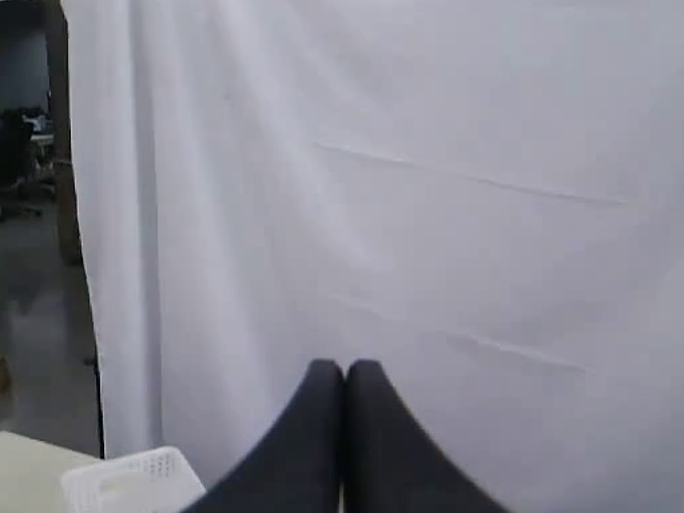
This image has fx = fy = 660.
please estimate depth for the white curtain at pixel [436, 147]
97 cm
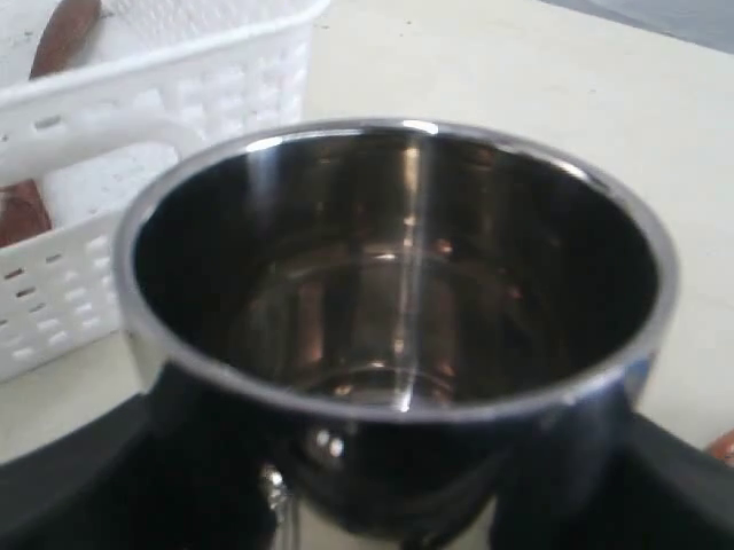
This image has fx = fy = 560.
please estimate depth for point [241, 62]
12 cm
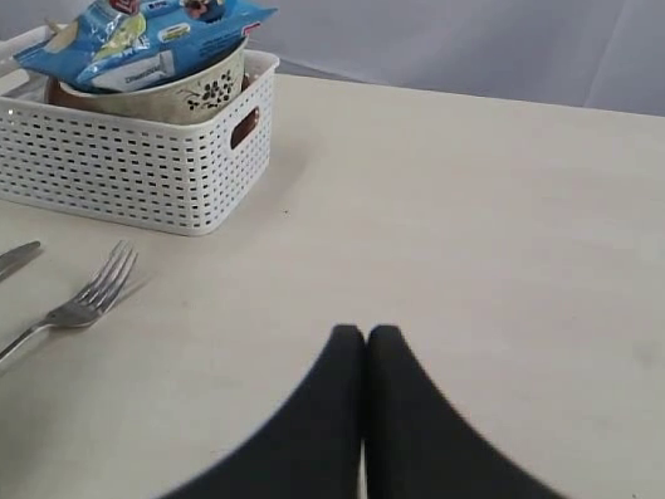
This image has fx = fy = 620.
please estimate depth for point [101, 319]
39 cm
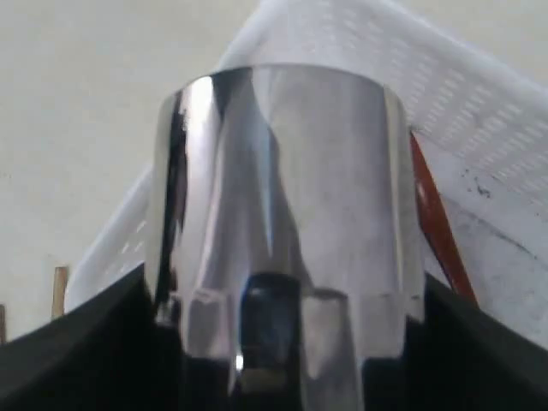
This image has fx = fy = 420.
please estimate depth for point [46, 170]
25 cm
